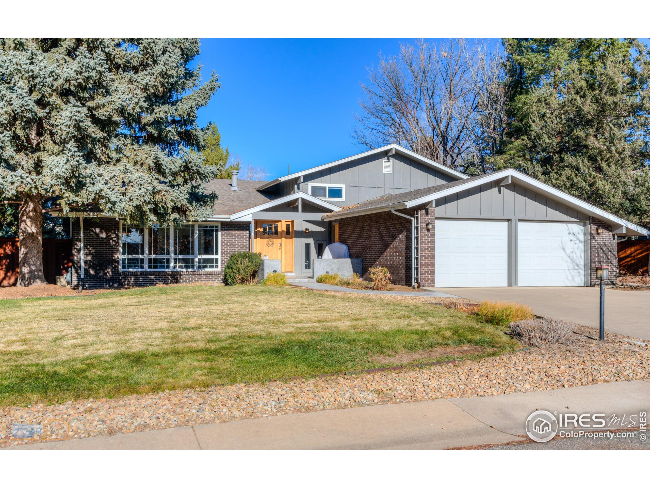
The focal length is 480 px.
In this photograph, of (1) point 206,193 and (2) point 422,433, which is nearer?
(2) point 422,433

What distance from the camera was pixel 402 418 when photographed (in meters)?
4.53

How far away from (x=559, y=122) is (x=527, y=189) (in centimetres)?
960

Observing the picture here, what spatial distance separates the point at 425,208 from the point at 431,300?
3694 mm

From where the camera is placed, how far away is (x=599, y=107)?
21.8 metres

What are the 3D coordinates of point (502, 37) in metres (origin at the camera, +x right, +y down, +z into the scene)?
(2.70, -3.13, 7.27)

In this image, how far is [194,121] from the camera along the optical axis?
15.7 meters

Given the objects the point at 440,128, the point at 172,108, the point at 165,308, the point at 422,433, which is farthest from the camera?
the point at 440,128

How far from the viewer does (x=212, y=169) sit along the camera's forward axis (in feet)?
50.7

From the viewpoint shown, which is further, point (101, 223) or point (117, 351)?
point (101, 223)

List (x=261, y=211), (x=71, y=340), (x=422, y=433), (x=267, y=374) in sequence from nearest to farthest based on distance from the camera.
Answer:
(x=422, y=433), (x=267, y=374), (x=71, y=340), (x=261, y=211)

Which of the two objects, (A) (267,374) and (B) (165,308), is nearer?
(A) (267,374)

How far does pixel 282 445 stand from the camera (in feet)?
12.8

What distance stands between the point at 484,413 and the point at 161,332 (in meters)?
5.38

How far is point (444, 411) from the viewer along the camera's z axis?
4.73m

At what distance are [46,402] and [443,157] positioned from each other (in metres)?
31.2

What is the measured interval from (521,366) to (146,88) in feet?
40.8

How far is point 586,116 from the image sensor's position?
22.0 m

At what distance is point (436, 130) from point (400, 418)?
31057 mm

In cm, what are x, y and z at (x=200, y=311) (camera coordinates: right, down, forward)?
(-263, 144, 1014)

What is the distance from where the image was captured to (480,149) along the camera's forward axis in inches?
1244

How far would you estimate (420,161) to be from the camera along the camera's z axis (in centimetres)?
2225

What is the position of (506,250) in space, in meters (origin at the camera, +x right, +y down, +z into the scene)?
(6.03, 0.22, 15.92)
